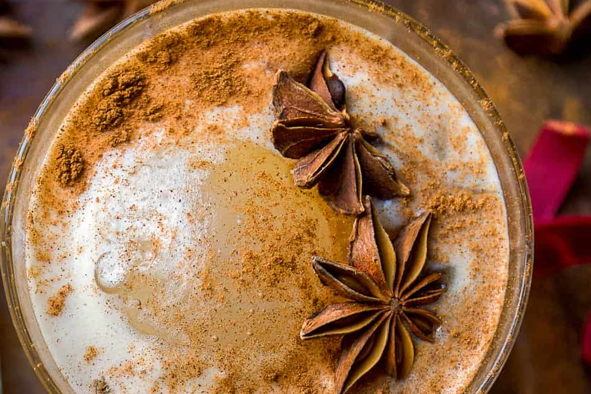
> is the surface at (580,321) behind the glass of chai latte at (266,240) depth-wise
Return a boolean.
true
> Distance between the star anise pod at (379,300) and the glass of chai latte at (266,240) please
Tell me briefly.
I get 0.8 inches.
> Checking: how far is the star anise pod at (379,300) from my camera right now? Tell me briefly.
About 8.0 inches.
